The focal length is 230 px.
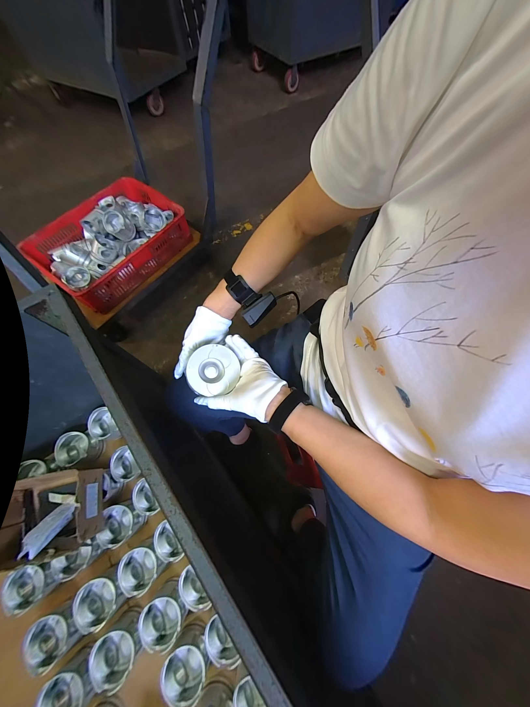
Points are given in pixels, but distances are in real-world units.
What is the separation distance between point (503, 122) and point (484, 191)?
0.092ft

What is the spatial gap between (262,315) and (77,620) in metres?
0.810

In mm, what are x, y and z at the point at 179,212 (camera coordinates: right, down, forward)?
(-395, -649, 1054)

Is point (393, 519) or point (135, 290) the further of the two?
point (135, 290)

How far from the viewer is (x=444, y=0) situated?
11.7 centimetres

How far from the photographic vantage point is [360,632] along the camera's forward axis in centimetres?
34.9

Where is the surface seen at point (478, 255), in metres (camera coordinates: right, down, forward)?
(0.122, -0.056, 0.132)

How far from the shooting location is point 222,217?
1443 mm

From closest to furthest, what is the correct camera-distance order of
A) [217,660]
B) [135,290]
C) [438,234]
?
[438,234] → [217,660] → [135,290]

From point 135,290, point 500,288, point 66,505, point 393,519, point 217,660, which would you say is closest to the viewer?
point 500,288

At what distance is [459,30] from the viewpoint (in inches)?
4.48

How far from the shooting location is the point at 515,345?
0.126 m

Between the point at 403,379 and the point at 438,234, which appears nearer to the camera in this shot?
the point at 438,234

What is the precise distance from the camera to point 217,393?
15.52 inches

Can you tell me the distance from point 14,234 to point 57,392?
159.0 cm

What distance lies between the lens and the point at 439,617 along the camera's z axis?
801 mm

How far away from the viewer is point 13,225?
4.695 feet

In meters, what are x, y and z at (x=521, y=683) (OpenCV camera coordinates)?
(0.777, 0.998, 0.695)

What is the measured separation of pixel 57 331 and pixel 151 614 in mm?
685

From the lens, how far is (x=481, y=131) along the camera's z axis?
121 mm

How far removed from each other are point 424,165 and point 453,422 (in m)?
0.175

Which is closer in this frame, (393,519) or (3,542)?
(393,519)

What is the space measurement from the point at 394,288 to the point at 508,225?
6.5 cm
